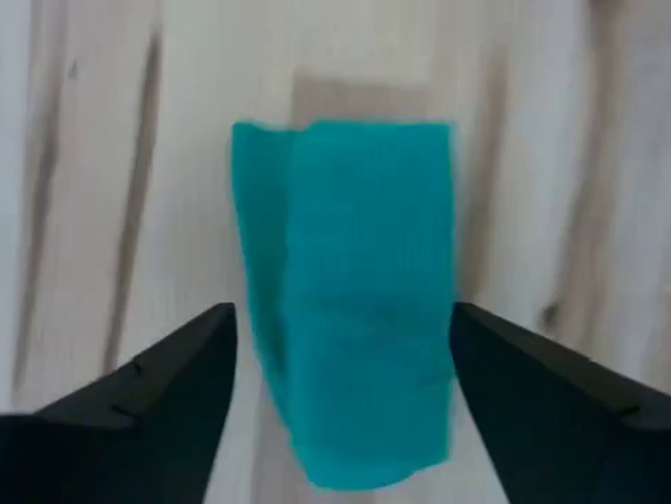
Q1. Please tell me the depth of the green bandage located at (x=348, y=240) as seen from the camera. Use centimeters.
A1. That's 10.9 centimeters.

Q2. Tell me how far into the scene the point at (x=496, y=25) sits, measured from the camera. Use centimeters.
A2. 14.2 centimeters from the camera.

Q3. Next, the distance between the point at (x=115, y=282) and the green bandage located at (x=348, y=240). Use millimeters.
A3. Straight line: 84 millimeters.

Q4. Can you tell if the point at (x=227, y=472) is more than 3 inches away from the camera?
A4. Yes

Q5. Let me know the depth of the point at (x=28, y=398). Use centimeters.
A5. Approximately 14.6 centimeters.

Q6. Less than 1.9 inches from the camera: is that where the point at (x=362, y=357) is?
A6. No

